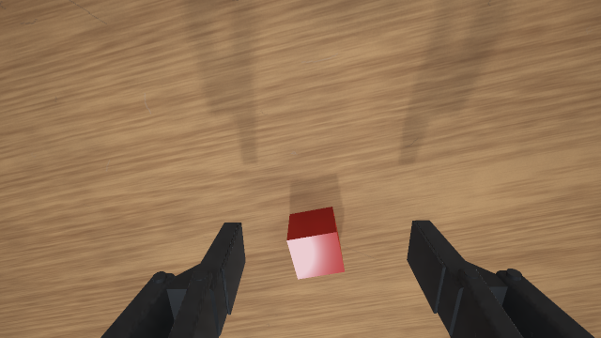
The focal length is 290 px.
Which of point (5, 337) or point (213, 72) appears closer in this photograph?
point (213, 72)

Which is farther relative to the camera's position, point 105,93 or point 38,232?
point 38,232

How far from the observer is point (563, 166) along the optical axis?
176 millimetres

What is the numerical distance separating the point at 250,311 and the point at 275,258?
2.19 inches

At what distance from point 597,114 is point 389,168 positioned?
118 mm

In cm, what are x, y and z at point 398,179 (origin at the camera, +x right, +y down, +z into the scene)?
(6.2, 0.7, 18.1)

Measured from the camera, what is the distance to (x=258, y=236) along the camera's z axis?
0.656 ft

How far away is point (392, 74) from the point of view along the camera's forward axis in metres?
0.16

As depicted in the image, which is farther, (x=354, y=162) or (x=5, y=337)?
(x=5, y=337)

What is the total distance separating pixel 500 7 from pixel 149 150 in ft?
0.68

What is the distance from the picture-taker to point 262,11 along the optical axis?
0.485 ft

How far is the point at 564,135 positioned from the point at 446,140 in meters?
0.07

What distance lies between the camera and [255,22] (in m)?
0.15

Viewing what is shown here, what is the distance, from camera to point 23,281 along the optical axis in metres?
0.22

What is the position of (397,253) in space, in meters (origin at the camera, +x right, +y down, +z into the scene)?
(0.068, 0.059, 0.202)

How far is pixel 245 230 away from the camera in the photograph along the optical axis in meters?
0.20

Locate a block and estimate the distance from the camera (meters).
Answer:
(315, 243), 0.166 meters

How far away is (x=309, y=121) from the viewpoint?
0.17 meters
